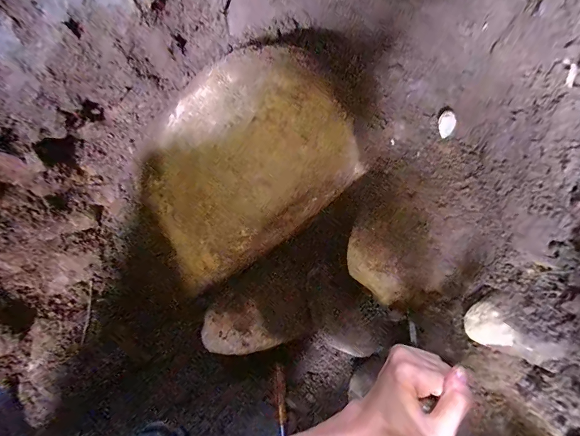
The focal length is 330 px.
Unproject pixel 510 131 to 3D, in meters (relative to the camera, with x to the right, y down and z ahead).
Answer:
(0.236, -0.092, 0.350)

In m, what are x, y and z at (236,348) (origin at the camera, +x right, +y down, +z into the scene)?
(-0.076, 0.184, 0.462)

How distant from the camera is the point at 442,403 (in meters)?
0.29

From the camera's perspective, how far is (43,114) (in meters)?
0.39

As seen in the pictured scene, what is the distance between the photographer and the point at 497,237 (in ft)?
1.18

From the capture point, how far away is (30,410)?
17.41 inches

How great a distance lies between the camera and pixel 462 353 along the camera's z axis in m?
0.39

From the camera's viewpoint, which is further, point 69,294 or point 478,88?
point 69,294

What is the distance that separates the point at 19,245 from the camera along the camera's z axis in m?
0.44

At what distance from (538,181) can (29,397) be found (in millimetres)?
679

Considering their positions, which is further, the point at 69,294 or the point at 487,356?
the point at 69,294

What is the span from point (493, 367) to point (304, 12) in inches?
18.79

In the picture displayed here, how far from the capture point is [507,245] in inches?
14.05

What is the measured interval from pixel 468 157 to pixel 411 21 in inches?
6.82

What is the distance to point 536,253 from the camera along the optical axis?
1.143 ft

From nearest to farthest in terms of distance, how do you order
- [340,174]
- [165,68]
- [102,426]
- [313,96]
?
1. [313,96]
2. [340,174]
3. [165,68]
4. [102,426]

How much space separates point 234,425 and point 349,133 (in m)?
0.47

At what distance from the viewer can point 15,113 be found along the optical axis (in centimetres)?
37.1

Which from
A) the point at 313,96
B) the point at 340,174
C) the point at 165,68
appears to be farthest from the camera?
the point at 165,68

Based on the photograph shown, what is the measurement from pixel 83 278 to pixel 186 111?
0.30 metres

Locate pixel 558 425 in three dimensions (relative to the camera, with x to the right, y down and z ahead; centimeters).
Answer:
(26.4, 20.4, 32.1)

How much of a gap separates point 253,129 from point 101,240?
1.064 feet

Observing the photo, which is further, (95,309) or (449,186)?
(95,309)
